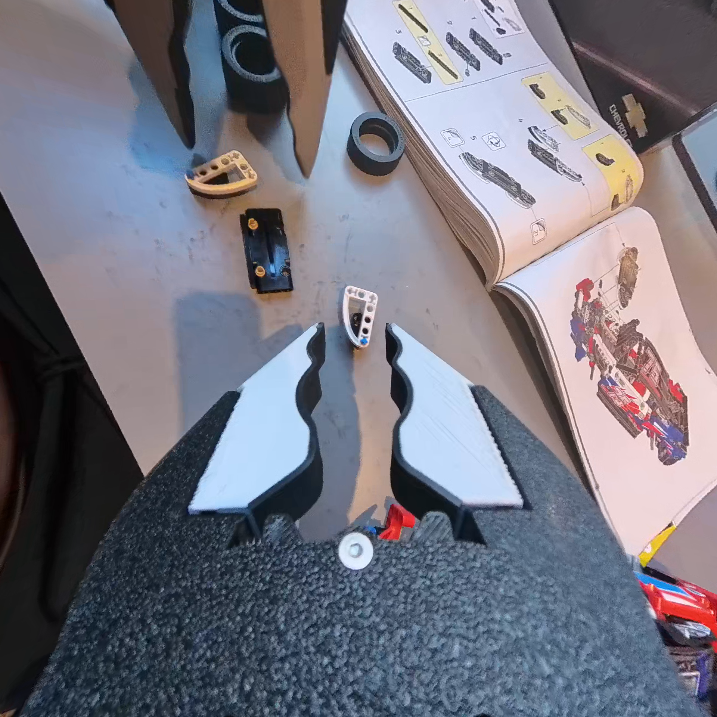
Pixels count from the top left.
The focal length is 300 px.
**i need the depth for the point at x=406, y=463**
7.2 cm.

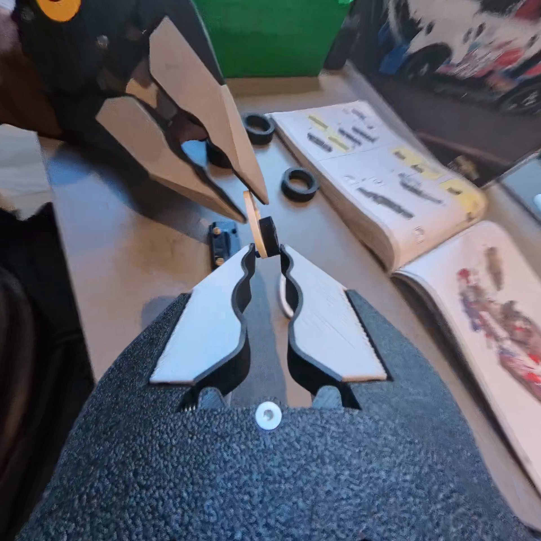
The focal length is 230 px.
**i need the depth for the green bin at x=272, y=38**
30.7 cm.

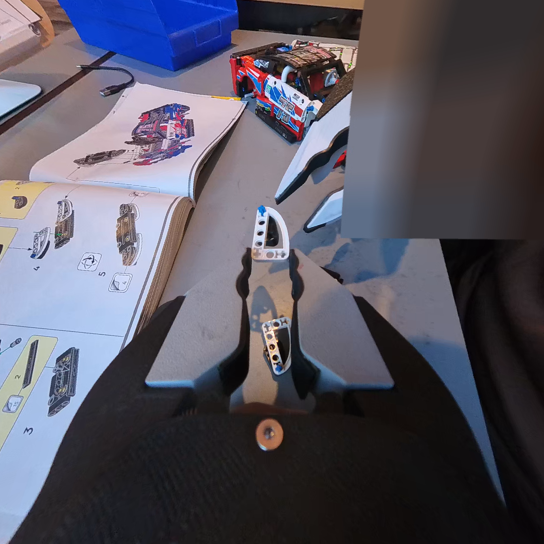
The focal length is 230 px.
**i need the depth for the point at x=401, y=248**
24.0 cm.

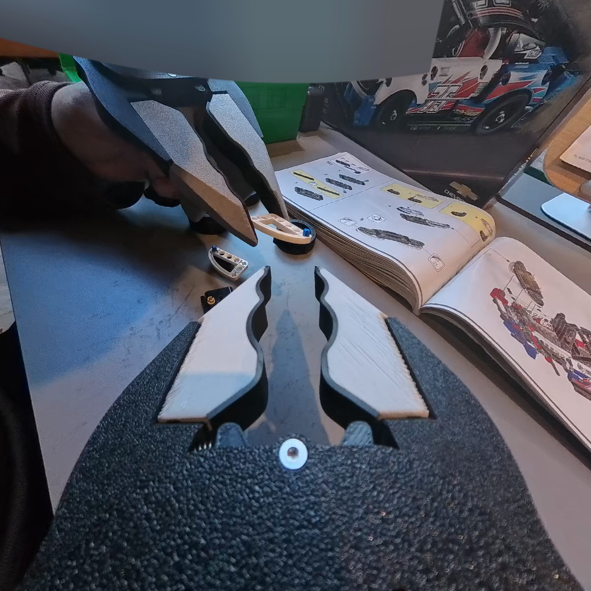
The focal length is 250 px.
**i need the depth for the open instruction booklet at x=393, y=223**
27.1 cm.

